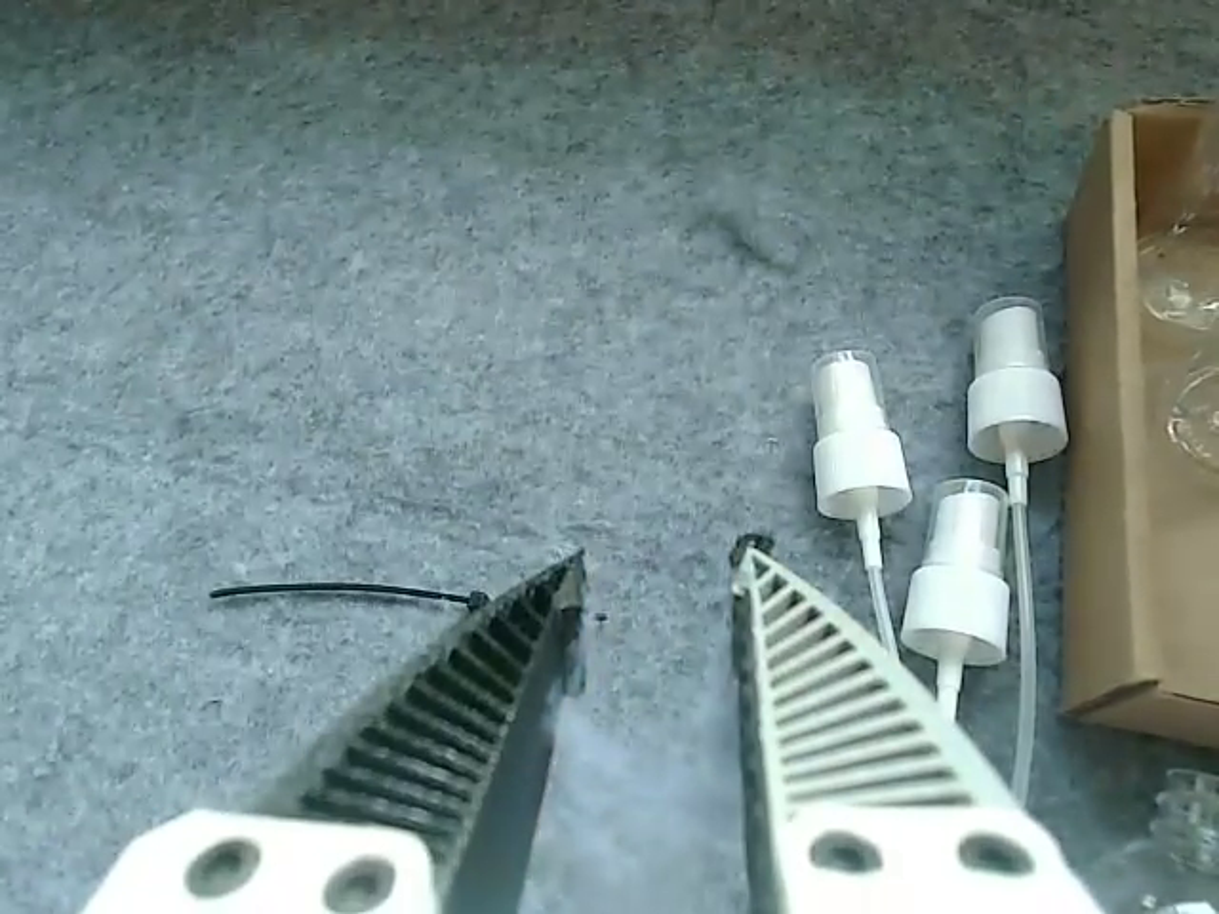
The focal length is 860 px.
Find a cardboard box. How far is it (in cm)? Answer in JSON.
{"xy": [1139, 566], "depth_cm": 17.4}
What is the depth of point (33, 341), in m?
0.285
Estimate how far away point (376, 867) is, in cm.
7.5
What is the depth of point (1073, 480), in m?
0.214
